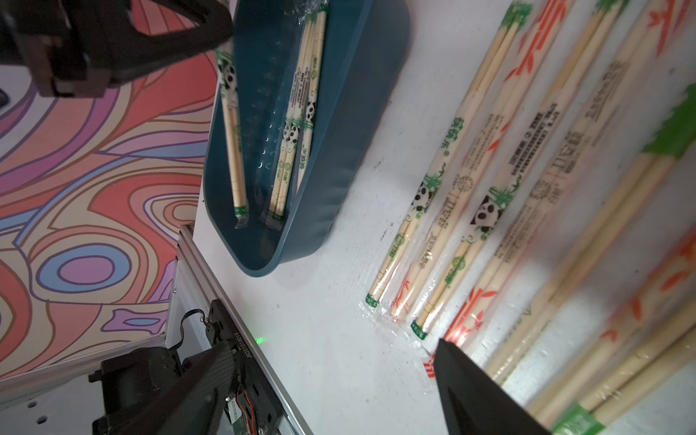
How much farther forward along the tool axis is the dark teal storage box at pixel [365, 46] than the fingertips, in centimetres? Something like 10.8 centimetres.
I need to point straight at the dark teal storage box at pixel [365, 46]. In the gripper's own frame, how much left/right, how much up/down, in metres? You'd move 0.015 metres right and 0.108 metres up.
